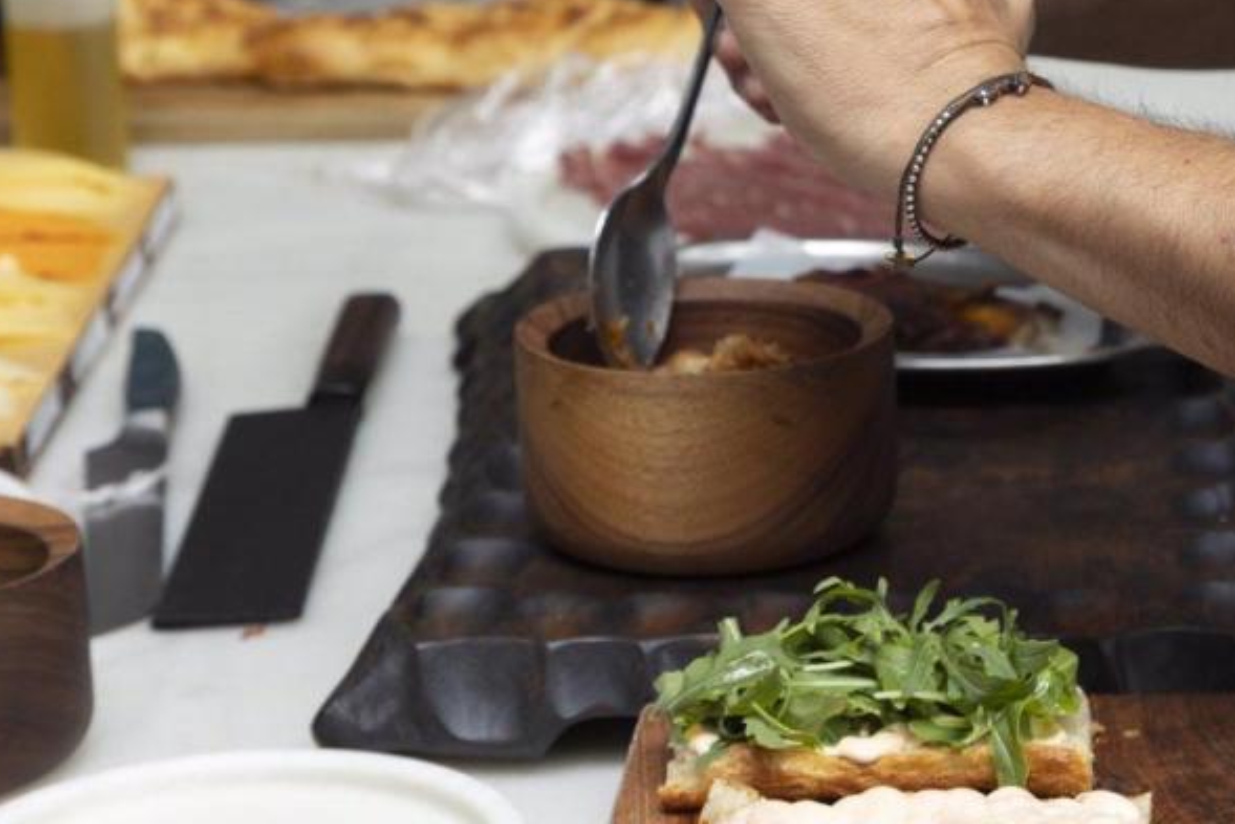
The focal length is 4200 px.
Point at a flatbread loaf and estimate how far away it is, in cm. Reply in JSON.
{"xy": [382, 38], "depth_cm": 231.4}
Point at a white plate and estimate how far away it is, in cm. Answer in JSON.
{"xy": [944, 269], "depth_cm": 178.8}
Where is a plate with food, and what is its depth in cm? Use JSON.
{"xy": [938, 302], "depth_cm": 174.0}
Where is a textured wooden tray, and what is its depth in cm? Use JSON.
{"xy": [976, 512], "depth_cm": 154.9}
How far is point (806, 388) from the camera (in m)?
1.454
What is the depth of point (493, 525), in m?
1.521
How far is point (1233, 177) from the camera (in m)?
1.362
